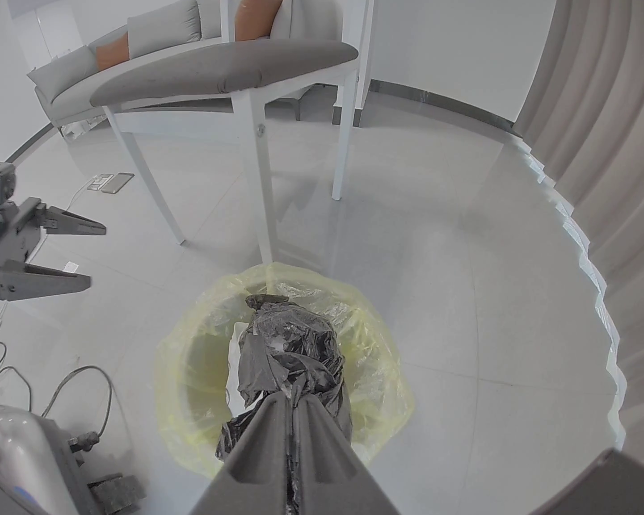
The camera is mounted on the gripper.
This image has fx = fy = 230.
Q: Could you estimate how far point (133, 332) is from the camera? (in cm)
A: 43.0 centimetres
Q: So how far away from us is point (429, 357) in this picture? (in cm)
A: 46.6 centimetres
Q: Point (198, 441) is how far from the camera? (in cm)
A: 16.1 centimetres
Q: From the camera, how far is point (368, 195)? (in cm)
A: 76.9 centimetres
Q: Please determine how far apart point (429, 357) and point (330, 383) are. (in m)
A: 0.458 metres
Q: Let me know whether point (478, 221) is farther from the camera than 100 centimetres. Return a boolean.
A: false
